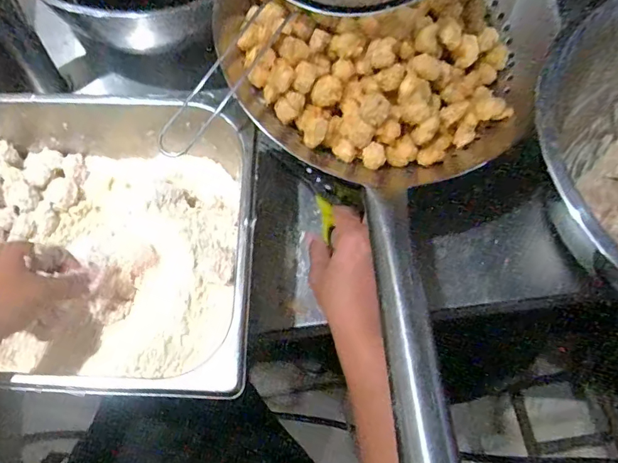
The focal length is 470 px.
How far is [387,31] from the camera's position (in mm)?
426

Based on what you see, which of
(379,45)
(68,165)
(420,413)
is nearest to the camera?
(420,413)

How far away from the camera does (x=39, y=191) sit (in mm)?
449

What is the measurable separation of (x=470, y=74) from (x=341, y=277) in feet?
0.724

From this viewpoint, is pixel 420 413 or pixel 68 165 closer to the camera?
pixel 420 413

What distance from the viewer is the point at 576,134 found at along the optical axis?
0.519m

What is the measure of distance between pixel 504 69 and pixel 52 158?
0.442 meters

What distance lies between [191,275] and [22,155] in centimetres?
25.5

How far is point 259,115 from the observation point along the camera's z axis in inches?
17.36

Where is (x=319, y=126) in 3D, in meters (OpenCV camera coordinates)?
(0.007, -0.089, 0.423)

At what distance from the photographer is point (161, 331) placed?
357 mm

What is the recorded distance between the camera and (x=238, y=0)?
46.6cm

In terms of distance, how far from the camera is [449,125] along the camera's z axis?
447 mm

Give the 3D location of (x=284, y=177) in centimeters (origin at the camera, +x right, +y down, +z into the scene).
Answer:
(-2.8, -5.5, 51.0)

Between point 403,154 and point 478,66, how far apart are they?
0.115 metres

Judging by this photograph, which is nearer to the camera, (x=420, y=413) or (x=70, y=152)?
(x=420, y=413)

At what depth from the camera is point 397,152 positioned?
1.417 ft

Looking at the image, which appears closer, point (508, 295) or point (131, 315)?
point (131, 315)

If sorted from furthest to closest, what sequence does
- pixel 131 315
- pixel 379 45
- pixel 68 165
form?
pixel 68 165, pixel 379 45, pixel 131 315

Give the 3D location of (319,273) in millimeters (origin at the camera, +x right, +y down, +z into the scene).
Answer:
(8, 39, 425)

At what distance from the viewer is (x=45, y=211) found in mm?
448

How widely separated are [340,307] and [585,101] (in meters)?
0.330

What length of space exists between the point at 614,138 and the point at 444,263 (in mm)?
223
